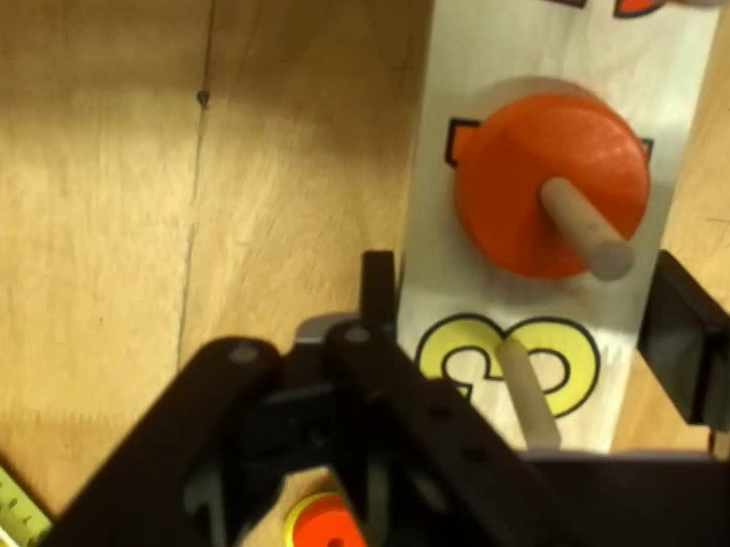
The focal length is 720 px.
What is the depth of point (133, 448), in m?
0.094
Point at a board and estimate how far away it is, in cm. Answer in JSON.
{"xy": [511, 50], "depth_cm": 13.8}
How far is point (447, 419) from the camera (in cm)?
9.3
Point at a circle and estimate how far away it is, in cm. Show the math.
Position in the image: (511, 184)
Endpoints: (466, 232), (636, 135)
Apparent size = sqrt((636 - 466)^2 + (232 - 135)^2) = 196 px
Real size: about 3.7 cm
Distance = focal length * real size / apparent size = 720 * 3.7 / 196 = 13.6 cm
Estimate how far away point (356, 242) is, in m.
0.279
